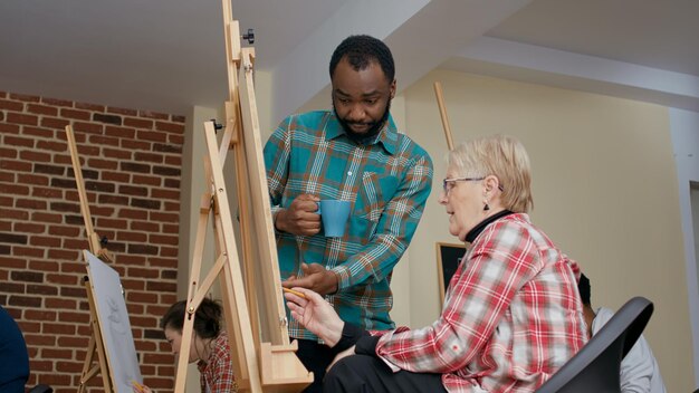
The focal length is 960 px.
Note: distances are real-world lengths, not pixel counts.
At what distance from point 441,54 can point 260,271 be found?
2.28 meters

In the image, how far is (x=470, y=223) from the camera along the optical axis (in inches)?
77.1

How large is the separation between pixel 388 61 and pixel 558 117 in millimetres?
3029

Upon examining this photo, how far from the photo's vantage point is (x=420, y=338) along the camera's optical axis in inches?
69.4

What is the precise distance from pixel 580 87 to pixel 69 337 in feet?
10.2

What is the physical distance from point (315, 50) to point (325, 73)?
21 centimetres

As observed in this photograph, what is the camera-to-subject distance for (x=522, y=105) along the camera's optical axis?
5.21 m

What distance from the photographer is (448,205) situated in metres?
2.02

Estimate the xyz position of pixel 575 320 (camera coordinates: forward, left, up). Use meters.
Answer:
(1.76, -0.42, -0.23)

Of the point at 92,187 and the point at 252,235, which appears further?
the point at 92,187

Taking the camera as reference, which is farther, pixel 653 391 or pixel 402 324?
pixel 402 324

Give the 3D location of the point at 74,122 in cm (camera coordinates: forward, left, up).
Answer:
(546, 157, 42)

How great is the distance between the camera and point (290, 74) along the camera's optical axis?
15.8ft

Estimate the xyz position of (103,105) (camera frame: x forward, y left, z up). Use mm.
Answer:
(5535, 1426, 527)

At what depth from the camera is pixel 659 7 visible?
15.1ft

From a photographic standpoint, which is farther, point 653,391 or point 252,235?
point 653,391

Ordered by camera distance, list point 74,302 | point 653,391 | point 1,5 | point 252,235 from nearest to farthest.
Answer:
point 252,235 → point 653,391 → point 1,5 → point 74,302

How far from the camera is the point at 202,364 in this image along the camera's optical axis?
410 cm

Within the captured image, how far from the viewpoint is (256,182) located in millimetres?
2010

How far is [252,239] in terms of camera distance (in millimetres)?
2227

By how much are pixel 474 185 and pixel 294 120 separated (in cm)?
68

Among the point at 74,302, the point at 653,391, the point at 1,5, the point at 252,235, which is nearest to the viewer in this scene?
the point at 252,235

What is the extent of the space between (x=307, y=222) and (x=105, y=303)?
167cm
